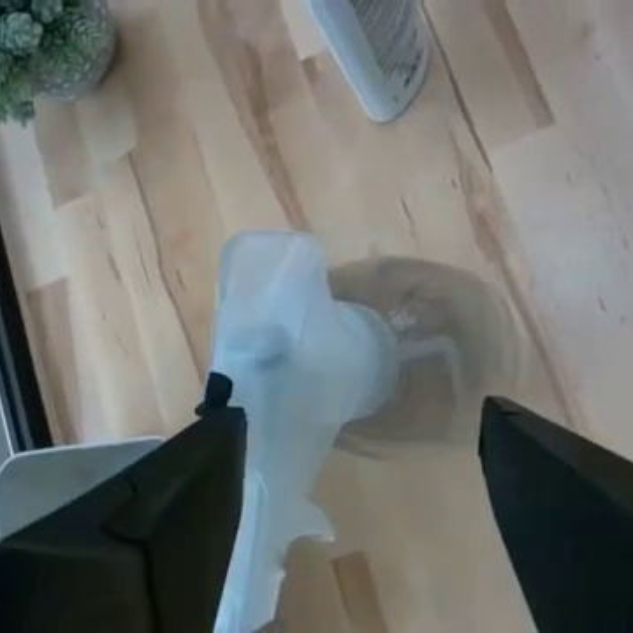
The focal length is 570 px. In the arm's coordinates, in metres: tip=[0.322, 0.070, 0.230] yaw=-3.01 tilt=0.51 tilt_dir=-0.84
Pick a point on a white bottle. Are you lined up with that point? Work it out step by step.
White bottle: at (375, 34)
Where the gripper would land: (459, 379)
Offset right in the image ≈ -0.031 m
Offset up in the image ≈ 0.177 m
Image right, in the arm's axes = (cos(yaw), sin(yaw)) = (cos(-3.01), sin(-3.01)) = (-0.991, -0.131)
Image up, in the arm's axes = (-sin(yaw), cos(yaw)) = (0.131, -0.991)
Move = offset right × image right + offset up × image up = -0.031 × (-0.991, -0.131) + 0.177 × (0.131, -0.991) = (0.054, -0.171) m
Target = tip + move = (0.322, 0.070) + (0.054, -0.171) = (0.376, -0.101) m
Length of the move = √(0.054² + (-0.171)²) = 0.179 m
Lined up (within 0.02 m)? 0.179 ≥ 0.02, so no
